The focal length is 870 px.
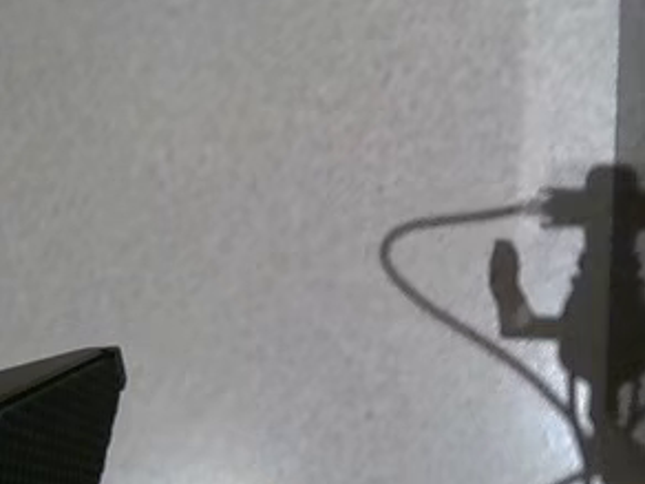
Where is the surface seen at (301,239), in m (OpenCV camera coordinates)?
(-0.013, -0.001, 0.579)

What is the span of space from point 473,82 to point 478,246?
0.103 m

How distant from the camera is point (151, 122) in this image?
62.5 centimetres

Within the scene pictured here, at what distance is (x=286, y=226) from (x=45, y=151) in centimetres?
20.0

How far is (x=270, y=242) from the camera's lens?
0.587 meters

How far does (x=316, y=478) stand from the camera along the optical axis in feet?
1.858

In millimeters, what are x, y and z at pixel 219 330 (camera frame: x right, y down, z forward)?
(-69, 61, 596)

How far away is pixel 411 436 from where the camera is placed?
54.6cm

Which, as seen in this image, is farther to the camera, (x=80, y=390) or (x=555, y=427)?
(x=555, y=427)

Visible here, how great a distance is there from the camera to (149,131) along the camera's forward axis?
625 mm

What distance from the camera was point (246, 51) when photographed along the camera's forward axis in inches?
23.69

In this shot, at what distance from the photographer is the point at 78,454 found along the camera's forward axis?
0.329 feet

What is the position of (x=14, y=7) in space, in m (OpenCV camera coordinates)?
(-0.228, -0.174, 0.674)

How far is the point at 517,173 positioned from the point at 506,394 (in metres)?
0.138

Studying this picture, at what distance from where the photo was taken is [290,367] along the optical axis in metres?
0.577

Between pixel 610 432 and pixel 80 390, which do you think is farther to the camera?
pixel 610 432

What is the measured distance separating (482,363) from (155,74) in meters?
0.305

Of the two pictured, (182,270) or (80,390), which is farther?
(182,270)

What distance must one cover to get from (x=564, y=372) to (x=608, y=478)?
69mm

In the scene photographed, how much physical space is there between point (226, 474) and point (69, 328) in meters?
0.157

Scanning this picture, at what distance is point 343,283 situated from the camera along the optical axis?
56.7cm
